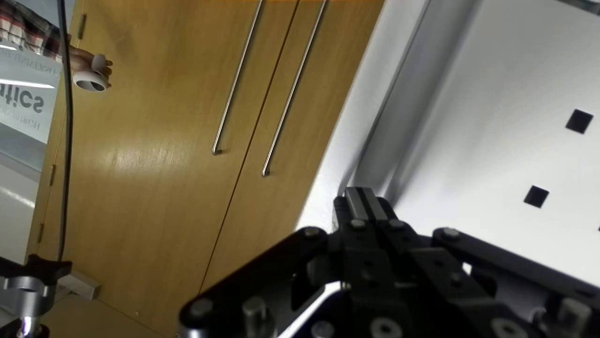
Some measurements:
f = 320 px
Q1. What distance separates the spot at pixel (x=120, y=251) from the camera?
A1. 4.6 feet

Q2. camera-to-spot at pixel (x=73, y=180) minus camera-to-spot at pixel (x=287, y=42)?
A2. 1.1 feet

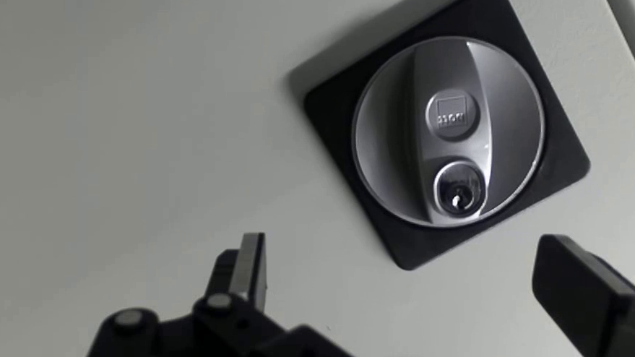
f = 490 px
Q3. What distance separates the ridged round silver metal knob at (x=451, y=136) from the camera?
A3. 0.6 feet

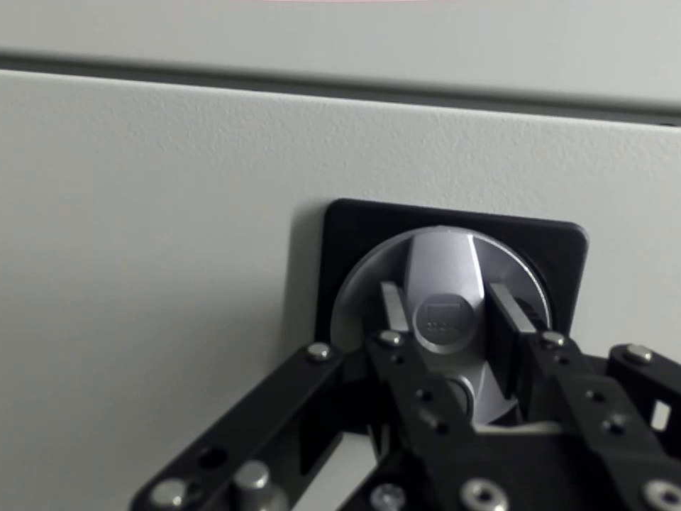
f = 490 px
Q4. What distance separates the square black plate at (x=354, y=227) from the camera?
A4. 0.5 feet

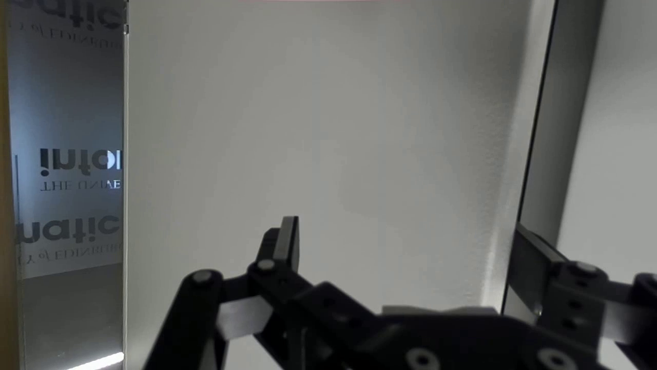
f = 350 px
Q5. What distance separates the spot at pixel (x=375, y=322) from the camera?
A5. 0.3 feet

